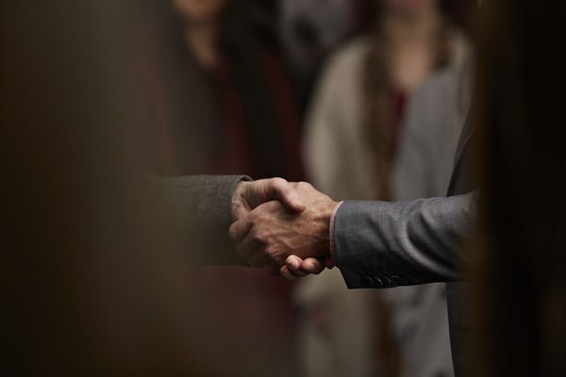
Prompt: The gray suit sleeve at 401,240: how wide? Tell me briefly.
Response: 13 cm

